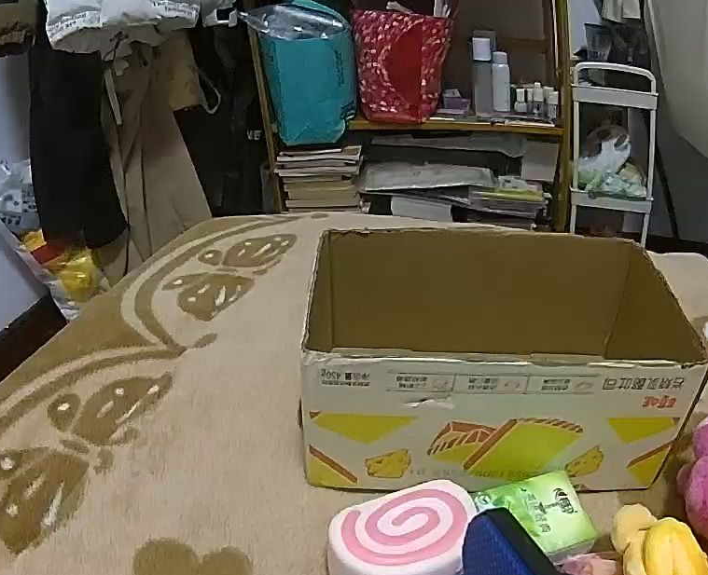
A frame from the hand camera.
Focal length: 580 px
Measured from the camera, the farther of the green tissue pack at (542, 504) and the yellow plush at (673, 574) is the green tissue pack.
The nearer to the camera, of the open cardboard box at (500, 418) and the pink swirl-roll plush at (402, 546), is the pink swirl-roll plush.
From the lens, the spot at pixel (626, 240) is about forty centimetres away.
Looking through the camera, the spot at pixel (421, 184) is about one hundred thirty-one centimetres away.
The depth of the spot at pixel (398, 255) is forty-two centimetres.
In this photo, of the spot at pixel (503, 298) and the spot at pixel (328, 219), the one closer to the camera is the spot at pixel (503, 298).
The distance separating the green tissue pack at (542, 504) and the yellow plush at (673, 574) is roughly nine centimetres.
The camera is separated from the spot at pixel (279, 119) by one hundred twenty-three centimetres.
